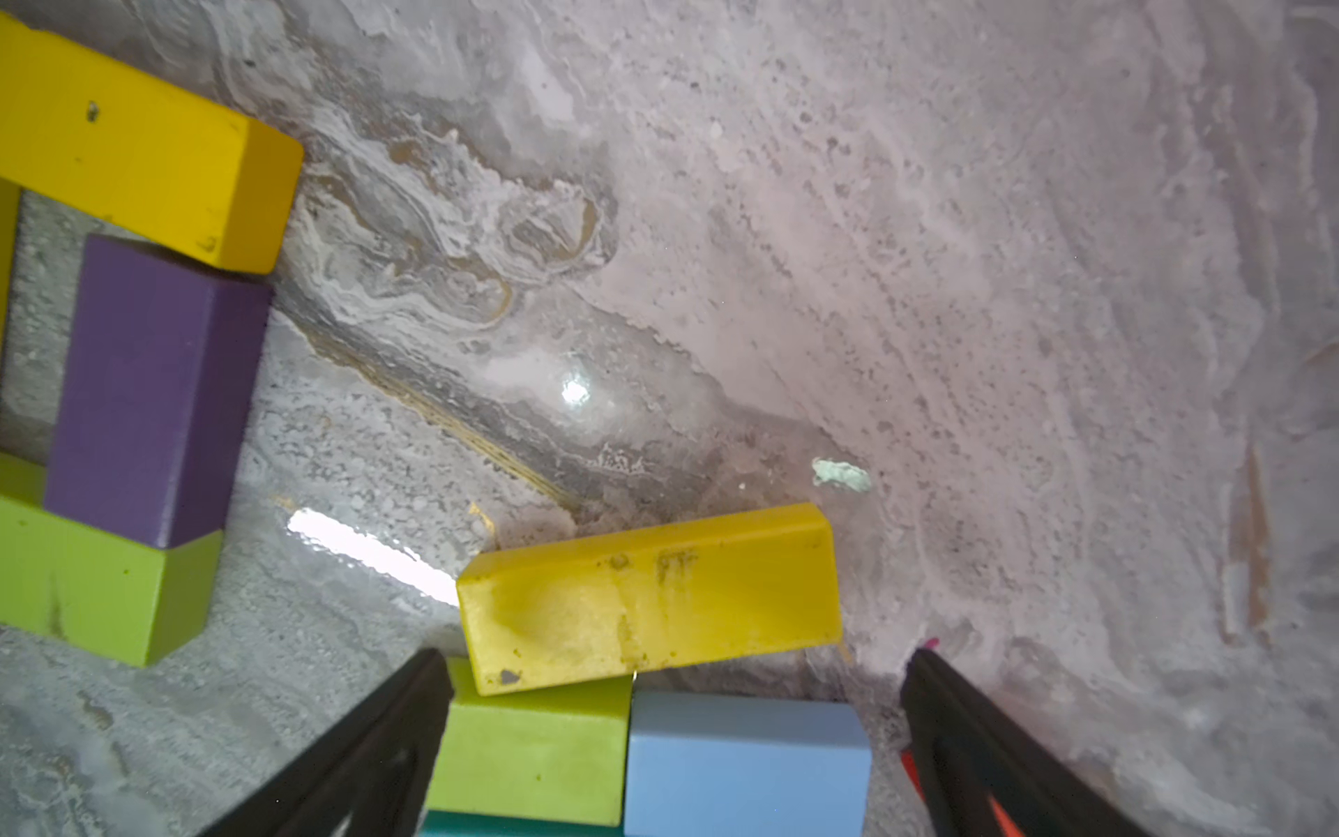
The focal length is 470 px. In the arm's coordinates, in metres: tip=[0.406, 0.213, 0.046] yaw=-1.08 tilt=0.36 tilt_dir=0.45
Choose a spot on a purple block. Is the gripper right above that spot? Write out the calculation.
Purple block: pixel (169, 318)
Going straight down, the gripper lands at: (671, 632)
Offset right in the image ≈ -0.108 m
Offset up in the image ≈ 0.067 m
Image right, in the arm's axes = (cos(yaw), sin(yaw)) = (cos(-1.08), sin(-1.08)) = (0.471, -0.882)
Image up, in the arm's axes = (-sin(yaw), cos(yaw)) = (0.882, 0.471)
Move = offset right × image right + offset up × image up = -0.108 × (0.471, -0.882) + 0.067 × (0.882, 0.471) = (0.008, 0.127) m
Target = tip + move = (0.406, 0.213) + (0.008, 0.127) = (0.414, 0.340) m
Distance to move = √(0.008² + 0.127²) = 0.127 m
Lined up (within 0.02 m)? 0.127 ≥ 0.02, so no
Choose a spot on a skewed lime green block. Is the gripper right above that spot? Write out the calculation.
Skewed lime green block: pixel (118, 597)
Going straight down, the gripper lands at: (671, 632)
Offset right in the image ≈ -0.128 m
Offset up in the image ≈ 0.008 m
Image right, in the arm's axes = (cos(yaw), sin(yaw)) = (cos(-1.08), sin(-1.08)) = (0.471, -0.882)
Image up, in the arm's axes = (-sin(yaw), cos(yaw)) = (0.882, 0.471)
Move = offset right × image right + offset up × image up = -0.128 × (0.471, -0.882) + 0.008 × (0.882, 0.471) = (-0.053, 0.117) m
Target = tip + move = (0.406, 0.213) + (-0.053, 0.117) = (0.353, 0.330) m
Distance to move = √((-0.053)² + 0.117²) = 0.128 m
Lined up (within 0.02 m)? 0.128 ≥ 0.02, so no
